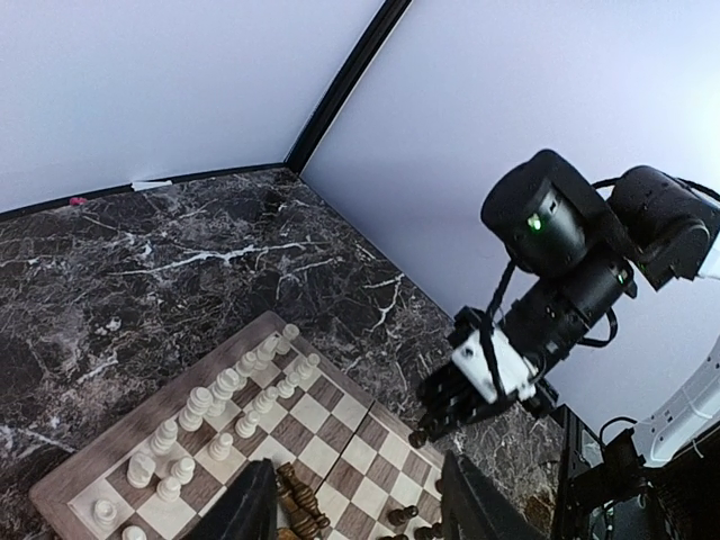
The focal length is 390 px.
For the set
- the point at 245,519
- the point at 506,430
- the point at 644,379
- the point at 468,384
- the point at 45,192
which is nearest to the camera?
the point at 245,519

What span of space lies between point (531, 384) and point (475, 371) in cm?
4.7

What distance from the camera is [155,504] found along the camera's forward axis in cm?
20.2

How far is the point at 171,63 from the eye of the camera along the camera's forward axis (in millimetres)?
378

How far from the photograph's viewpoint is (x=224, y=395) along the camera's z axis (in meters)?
0.259

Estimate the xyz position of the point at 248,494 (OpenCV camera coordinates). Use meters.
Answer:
(-0.022, 0.048, 0.072)

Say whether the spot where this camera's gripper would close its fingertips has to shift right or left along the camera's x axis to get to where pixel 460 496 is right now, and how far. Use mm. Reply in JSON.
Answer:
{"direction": "right", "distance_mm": 22}

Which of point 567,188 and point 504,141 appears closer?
point 567,188

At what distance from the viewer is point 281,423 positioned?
30.4 cm

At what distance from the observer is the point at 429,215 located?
680 millimetres

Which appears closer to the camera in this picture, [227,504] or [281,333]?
[227,504]

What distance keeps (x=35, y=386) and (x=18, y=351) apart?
35 mm

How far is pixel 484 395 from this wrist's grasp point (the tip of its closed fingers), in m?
0.127

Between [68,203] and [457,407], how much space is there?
0.448 meters

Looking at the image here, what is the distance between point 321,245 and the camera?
22.70 inches

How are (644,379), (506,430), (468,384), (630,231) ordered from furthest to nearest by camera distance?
(644,379) → (506,430) → (630,231) → (468,384)

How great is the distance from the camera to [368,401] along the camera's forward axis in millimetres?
374

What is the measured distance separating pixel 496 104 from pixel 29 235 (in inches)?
26.51

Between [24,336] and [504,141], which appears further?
[504,141]

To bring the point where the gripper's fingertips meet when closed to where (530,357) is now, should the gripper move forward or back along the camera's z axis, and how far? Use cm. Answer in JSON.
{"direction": "forward", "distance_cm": 15.5}

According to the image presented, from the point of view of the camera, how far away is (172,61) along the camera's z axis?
377mm

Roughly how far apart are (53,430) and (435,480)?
344 mm

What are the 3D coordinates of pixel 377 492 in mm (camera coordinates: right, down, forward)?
(24, 192, 300)

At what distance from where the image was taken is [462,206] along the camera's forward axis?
0.646 m

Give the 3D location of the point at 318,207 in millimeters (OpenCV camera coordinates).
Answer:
(-54, -111, 657)

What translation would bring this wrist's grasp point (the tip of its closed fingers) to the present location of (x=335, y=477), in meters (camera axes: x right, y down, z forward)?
(-0.014, 0.117, 0.199)

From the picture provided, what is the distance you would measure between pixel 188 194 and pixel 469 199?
45.2 cm
